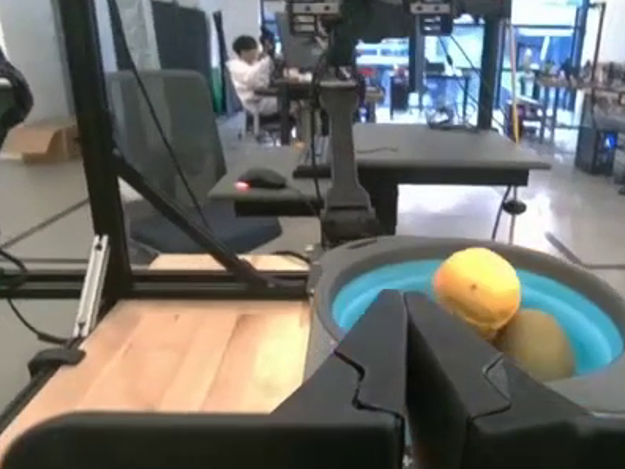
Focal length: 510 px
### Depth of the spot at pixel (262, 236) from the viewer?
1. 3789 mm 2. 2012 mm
2. 2012 mm

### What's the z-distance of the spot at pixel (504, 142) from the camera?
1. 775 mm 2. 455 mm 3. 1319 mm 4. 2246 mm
3. 1319 mm

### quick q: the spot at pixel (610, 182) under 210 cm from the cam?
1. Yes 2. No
2. No

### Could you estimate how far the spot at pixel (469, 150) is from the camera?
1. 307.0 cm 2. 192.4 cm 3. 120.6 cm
3. 120.6 cm

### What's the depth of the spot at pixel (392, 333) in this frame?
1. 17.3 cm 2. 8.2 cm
2. 8.2 cm

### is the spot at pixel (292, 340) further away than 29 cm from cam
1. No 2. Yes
2. Yes

